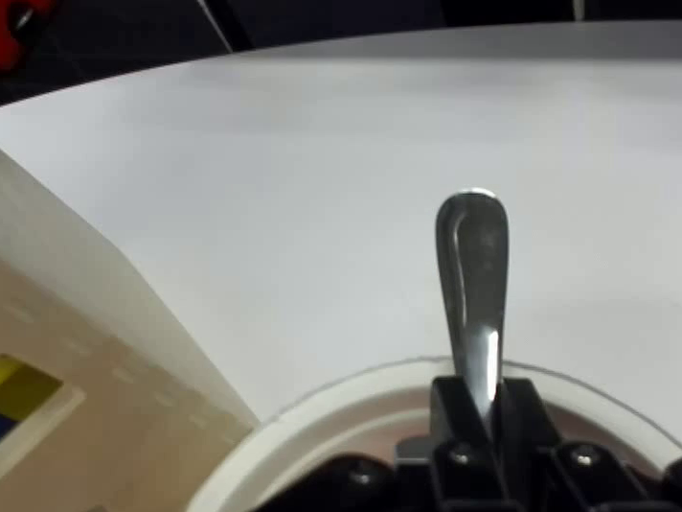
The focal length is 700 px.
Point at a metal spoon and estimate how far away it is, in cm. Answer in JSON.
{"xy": [473, 226], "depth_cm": 18.0}
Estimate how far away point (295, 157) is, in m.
0.316
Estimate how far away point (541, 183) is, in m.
0.266
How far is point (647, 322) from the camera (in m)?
0.229
